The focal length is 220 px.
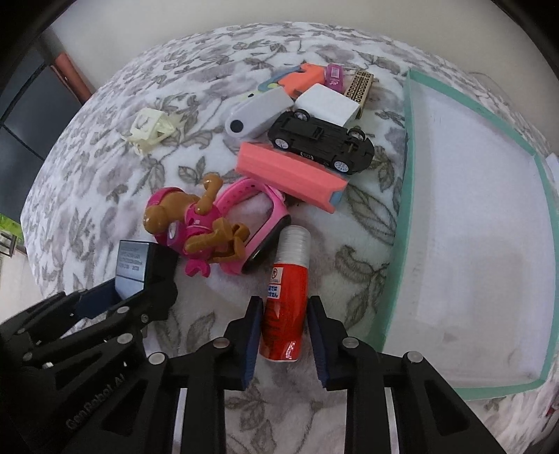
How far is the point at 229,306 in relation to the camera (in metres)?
0.132

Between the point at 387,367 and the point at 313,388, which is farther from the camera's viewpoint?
the point at 313,388

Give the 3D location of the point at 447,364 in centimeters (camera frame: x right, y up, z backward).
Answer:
(11.6, -8.4, -10.2)

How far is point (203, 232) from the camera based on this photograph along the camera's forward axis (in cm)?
10.8

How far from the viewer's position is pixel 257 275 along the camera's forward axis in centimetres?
13.6

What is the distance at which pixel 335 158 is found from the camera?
0.130 meters

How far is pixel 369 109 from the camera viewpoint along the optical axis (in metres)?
0.170

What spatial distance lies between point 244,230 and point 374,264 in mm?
84

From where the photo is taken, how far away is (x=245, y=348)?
0.262 feet

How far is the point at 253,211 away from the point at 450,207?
0.156 m

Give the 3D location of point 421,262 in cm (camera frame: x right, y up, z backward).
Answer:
(9.3, -1.1, -12.4)

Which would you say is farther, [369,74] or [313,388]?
[369,74]

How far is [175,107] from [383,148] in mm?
241

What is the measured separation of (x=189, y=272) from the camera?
11.0 cm

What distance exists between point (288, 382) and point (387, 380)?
0.232 ft

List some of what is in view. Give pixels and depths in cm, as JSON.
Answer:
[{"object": "slick-looking red glue bottle", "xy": [285, 302], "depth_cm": 11.0}]

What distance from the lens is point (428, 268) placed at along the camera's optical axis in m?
0.123

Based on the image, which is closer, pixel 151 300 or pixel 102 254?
pixel 151 300
